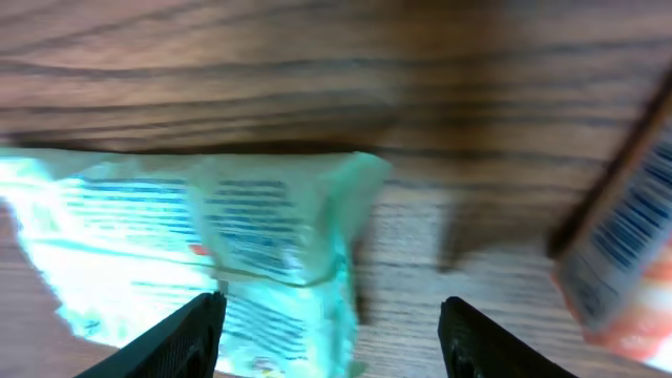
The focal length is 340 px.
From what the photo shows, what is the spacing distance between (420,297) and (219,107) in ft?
0.284

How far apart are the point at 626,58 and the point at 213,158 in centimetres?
10.2

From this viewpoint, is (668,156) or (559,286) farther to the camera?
(559,286)

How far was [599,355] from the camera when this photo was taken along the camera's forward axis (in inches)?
4.26

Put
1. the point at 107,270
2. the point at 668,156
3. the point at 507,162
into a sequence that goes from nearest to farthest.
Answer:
the point at 668,156 → the point at 507,162 → the point at 107,270

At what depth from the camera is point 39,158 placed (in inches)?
4.40

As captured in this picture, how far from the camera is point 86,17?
93mm

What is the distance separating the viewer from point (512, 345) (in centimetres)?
6.5

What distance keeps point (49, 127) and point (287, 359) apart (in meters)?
0.110

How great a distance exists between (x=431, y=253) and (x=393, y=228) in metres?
0.014

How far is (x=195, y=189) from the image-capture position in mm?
88

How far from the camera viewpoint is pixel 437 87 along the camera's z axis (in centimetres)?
8.2

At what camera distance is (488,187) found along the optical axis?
91mm

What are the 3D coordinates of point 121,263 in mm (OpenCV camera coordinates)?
(-69, 25, 111)

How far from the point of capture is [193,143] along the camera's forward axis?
0.340ft

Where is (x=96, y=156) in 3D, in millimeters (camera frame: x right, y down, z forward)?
(-77, -10, 110)

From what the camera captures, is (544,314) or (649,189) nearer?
(649,189)

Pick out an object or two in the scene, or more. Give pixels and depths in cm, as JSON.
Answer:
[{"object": "small orange packet", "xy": [621, 252], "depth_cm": 7.1}]
